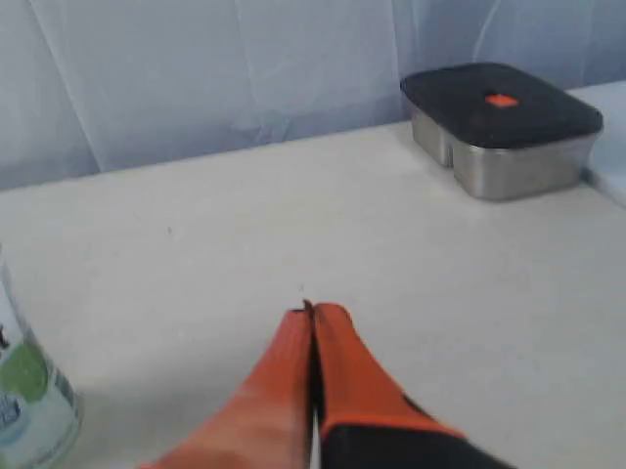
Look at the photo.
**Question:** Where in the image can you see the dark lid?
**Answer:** (504, 128)

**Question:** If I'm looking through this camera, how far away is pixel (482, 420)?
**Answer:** roughly 29.6 cm

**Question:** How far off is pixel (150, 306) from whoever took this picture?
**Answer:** roughly 41.7 cm

